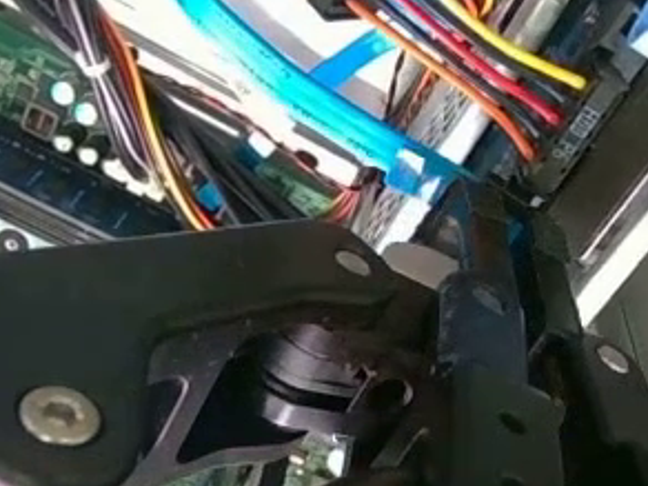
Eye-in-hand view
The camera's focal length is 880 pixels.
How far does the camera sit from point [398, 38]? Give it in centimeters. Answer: 15.7 cm.
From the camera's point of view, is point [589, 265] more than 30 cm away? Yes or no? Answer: No.
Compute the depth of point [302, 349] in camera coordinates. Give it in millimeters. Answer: Point [302, 349] sits about 107 mm away.
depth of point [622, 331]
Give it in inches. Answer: About 11.4 in.
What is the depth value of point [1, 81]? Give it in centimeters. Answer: I'd say 32.4 cm.
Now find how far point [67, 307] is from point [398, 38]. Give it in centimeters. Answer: Around 9.2 cm, point to point.
